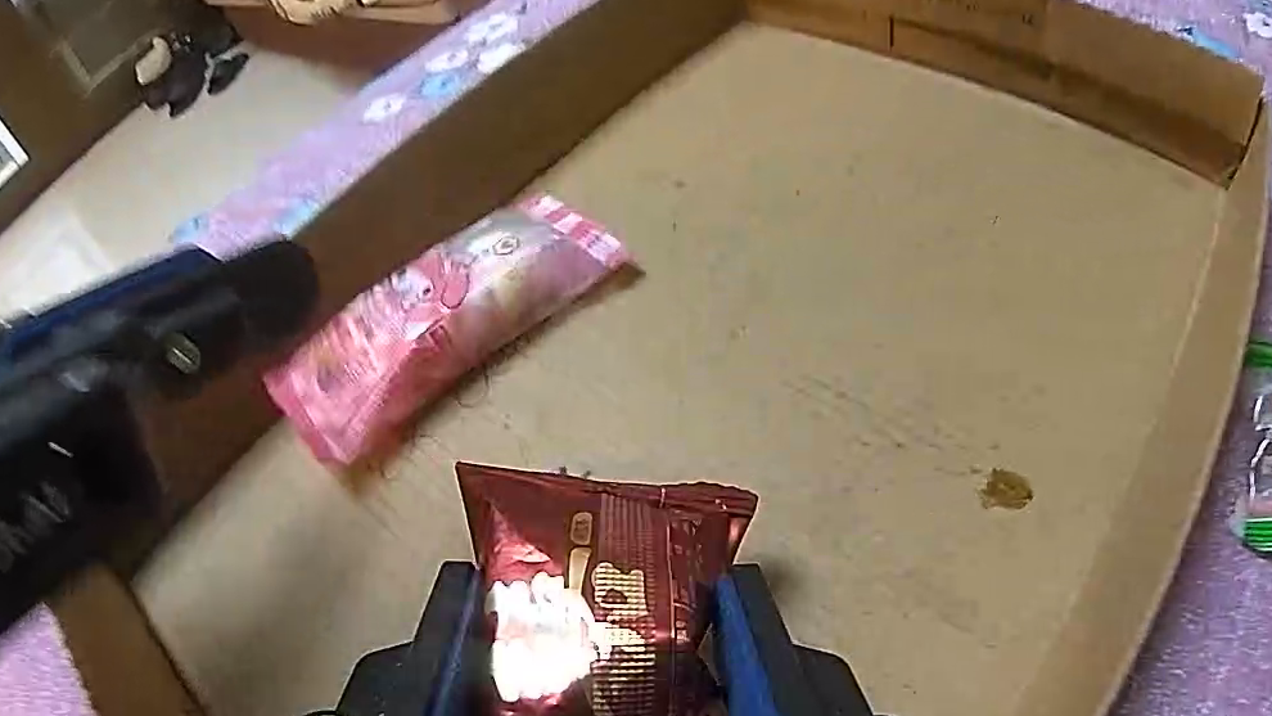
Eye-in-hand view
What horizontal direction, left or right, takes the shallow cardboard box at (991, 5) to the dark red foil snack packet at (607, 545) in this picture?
left

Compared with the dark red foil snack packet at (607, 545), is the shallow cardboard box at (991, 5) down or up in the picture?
up

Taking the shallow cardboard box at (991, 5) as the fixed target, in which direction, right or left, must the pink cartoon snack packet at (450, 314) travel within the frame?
right

